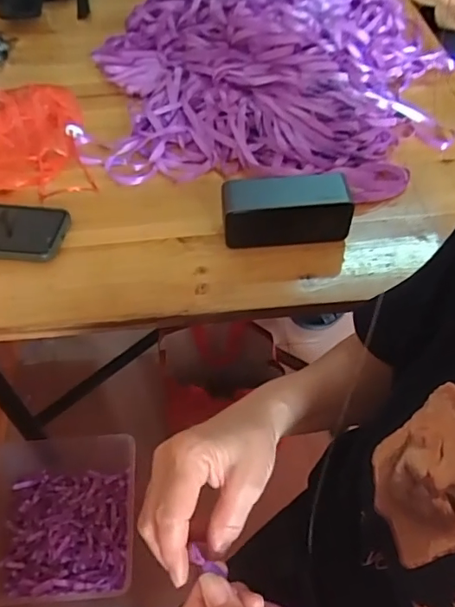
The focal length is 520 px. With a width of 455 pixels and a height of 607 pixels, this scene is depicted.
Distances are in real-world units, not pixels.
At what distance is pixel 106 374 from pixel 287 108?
2.383ft

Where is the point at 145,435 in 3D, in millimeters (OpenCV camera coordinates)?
(-170, 275, 1075)

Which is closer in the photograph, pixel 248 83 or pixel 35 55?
pixel 248 83

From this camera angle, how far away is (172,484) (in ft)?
1.05

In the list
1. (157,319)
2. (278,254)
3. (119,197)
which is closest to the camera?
(157,319)

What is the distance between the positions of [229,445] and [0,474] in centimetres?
94.8

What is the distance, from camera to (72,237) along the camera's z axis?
570mm

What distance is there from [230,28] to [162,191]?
0.849ft

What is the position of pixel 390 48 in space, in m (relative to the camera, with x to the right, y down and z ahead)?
(0.232, -0.362, 0.762)

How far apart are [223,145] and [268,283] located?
22.4 cm

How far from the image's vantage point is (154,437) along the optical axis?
3.554ft

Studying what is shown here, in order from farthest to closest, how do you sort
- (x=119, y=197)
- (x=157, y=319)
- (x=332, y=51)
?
(x=332, y=51) > (x=119, y=197) > (x=157, y=319)

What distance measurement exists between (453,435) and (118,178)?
478 millimetres

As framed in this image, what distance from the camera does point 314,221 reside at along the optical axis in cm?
53.7

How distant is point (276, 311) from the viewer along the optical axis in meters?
0.51

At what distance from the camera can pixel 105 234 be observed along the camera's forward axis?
576mm

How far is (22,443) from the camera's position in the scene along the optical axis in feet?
3.54

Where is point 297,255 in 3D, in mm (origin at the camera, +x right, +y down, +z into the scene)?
(74, -50, 557)

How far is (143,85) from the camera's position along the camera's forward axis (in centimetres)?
73.8

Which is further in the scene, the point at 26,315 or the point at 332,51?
the point at 332,51

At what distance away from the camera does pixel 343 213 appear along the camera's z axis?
1.745ft

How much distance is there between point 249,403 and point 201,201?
0.28 m

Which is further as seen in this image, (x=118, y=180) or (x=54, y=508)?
(x=54, y=508)
